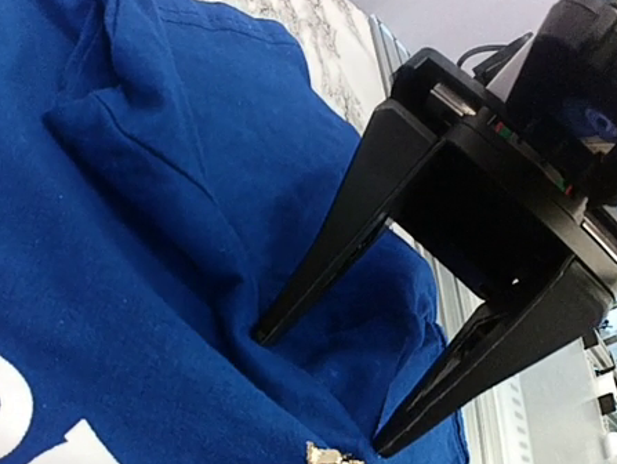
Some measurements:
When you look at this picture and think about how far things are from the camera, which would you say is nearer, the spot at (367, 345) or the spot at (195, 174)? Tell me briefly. The spot at (195, 174) sits closer.
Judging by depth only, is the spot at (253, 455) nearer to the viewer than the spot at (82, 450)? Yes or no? No
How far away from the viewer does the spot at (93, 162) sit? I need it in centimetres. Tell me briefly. I'd estimate 12.0cm.
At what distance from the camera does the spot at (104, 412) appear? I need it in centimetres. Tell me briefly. Maybe 9.5cm.
